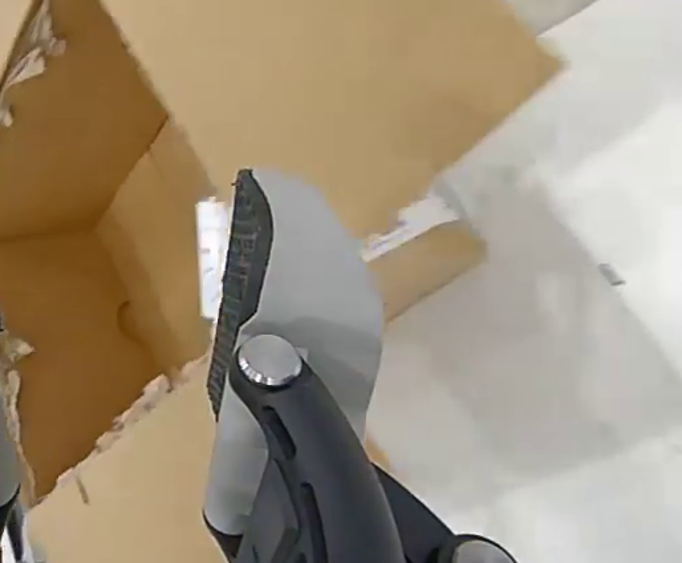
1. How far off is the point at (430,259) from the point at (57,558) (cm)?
29.4 cm
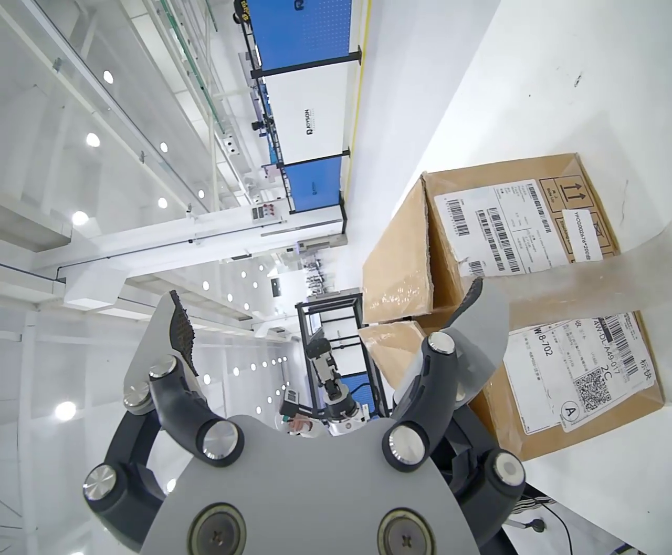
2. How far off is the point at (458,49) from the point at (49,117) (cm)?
572.8 cm
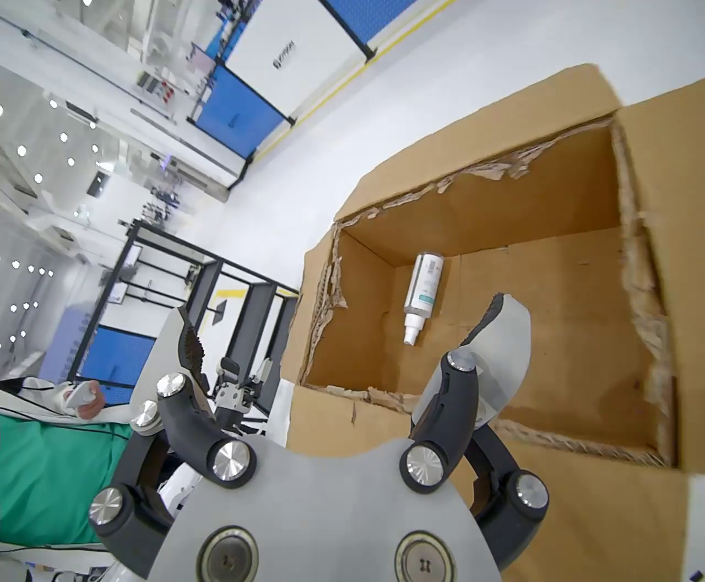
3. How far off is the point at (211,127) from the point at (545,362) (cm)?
511.0 cm
